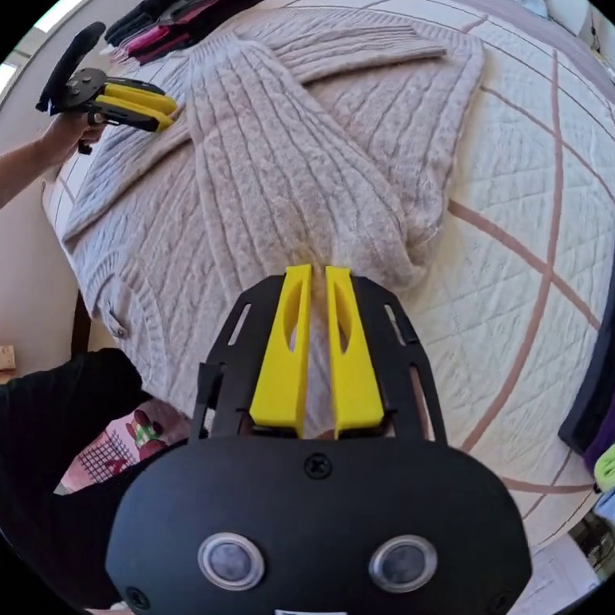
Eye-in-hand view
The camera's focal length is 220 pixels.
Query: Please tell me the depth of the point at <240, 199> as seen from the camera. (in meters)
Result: 0.171 meters.
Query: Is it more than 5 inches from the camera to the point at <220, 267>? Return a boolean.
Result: True
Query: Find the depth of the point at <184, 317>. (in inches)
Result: 7.4 inches.
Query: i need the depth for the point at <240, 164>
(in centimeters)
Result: 16.9 centimeters.
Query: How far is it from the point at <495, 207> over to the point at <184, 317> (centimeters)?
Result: 28.8 centimeters.
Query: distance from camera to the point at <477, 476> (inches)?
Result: 1.5 inches.
